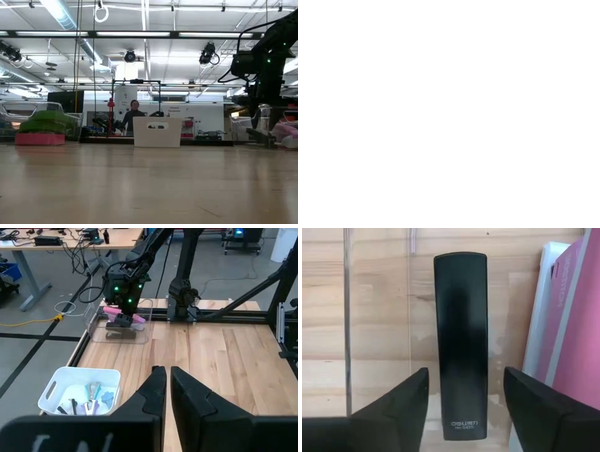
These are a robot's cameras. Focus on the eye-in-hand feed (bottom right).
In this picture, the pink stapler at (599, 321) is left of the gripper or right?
right
